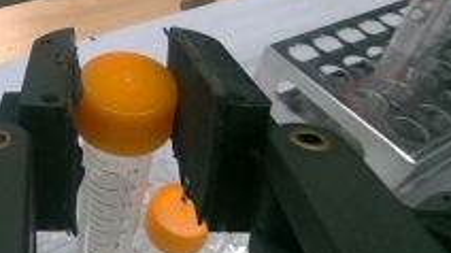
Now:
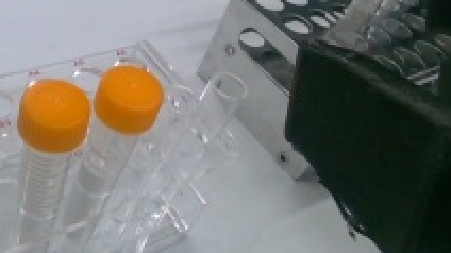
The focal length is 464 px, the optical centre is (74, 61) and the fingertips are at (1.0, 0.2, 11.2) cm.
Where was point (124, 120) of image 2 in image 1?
[171, 243]
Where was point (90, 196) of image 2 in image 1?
out of view
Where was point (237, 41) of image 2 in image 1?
[273, 93]
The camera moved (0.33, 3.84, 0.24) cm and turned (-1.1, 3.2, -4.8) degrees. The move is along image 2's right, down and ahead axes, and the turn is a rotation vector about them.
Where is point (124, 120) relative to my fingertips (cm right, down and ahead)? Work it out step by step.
Match in image 1: (171, 243)
Lens distortion: small
Without the rotation = (171, 243) rotated by (1.1, -3.2, 4.8) degrees = (129, 237)
Shift in y = 237 - 120 = 117 px
Pixels from centre = 237 - 61 = 176 px
Depth = (focal length * move down - pixels from centre * move ahead) / shift = (464 * 3.84 - 176 * 0.24) / 117 = (1781.76 - 42.24) / 117 = 1739.52 / 117 = 14.9 cm
Right of the camera = (x - centre x) * depth / focal length = (124 - 74) * 14.9 / 464 = 1.6 cm
Down from the camera = (y - centre y) * depth / focal length = (120 - 61) * 14.9 / 464 = 1.9 cm
From the fingertips = (right, down, depth) - fingertips = (1.6, 1.9, 14.9) - (1.0, 0.2, 11.2) = (0.6, 1.7, 3.7) cm
Between the fingers? no
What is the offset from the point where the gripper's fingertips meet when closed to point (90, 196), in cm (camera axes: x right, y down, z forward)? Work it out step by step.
Match in image 1: out of view, so can't triangulate
Estimated depth ≈ 17.3 cm
Right of the camera = (x - centre x) * depth / focal length = (90 - 74) * 17.3 / 464 = 0.6 cm
Down from the camera = (y - centre y) * depth / focal length = (196 - 61) * 17.3 / 464 = 5.0 cm
From the fingertips = (right, down, depth) - fingertips = (0.6, 5.0, 17.3) - (1.0, 0.2, 11.2) = (-0.4, 4.8, 6.1) cm
Between the fingers? no
